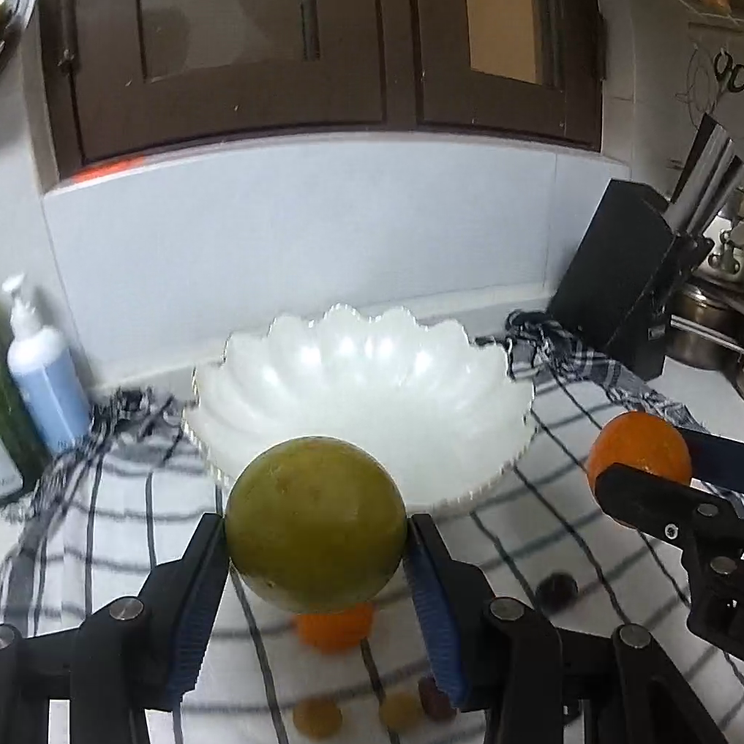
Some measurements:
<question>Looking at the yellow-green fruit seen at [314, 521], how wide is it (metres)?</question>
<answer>0.043m</answer>
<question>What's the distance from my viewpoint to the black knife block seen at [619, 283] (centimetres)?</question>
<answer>41.8cm</answer>
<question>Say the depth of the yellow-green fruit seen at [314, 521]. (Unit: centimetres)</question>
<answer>9.5cm</answer>
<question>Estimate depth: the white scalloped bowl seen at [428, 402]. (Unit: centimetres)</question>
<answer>42.7cm</answer>
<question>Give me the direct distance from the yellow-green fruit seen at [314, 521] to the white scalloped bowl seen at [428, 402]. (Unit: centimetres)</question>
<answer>35.1cm</answer>
